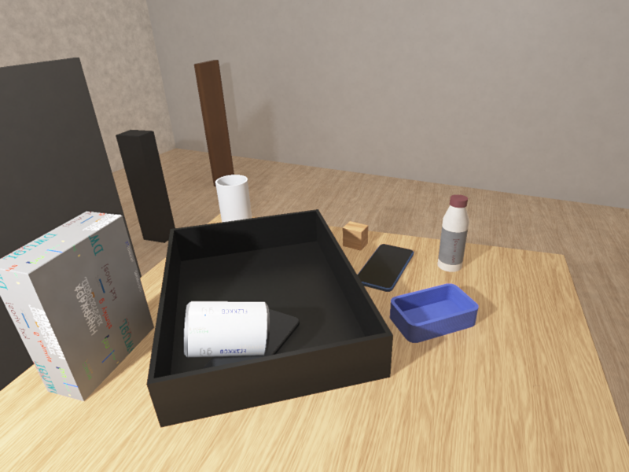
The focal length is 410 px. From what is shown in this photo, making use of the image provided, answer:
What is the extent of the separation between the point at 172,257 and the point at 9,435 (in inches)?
13.22

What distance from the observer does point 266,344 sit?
556 mm

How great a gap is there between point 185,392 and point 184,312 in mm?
225

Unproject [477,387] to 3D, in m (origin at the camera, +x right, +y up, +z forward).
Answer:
(0.214, -0.198, 0.542)

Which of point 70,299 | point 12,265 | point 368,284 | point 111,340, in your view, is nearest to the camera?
point 12,265

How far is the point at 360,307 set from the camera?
2.076 feet

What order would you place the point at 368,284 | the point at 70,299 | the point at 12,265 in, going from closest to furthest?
the point at 12,265 < the point at 70,299 < the point at 368,284

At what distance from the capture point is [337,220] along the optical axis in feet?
9.297

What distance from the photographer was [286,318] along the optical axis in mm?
660

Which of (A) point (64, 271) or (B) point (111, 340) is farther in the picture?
(B) point (111, 340)

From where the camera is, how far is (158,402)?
0.487 meters

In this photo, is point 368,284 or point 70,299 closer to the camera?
point 70,299

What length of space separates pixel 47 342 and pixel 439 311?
555 millimetres

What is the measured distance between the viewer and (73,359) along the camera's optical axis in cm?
52.1

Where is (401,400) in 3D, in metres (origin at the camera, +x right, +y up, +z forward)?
(0.111, -0.210, 0.528)

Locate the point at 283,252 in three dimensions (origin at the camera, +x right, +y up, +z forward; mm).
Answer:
(-64, -35, 858)

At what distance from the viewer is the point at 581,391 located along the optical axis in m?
0.531

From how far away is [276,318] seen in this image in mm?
661

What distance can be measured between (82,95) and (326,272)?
75.5 cm

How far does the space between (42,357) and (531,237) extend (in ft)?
8.604

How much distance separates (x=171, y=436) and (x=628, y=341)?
1.951 meters

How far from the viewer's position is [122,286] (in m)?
0.590

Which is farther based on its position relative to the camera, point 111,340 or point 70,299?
point 111,340
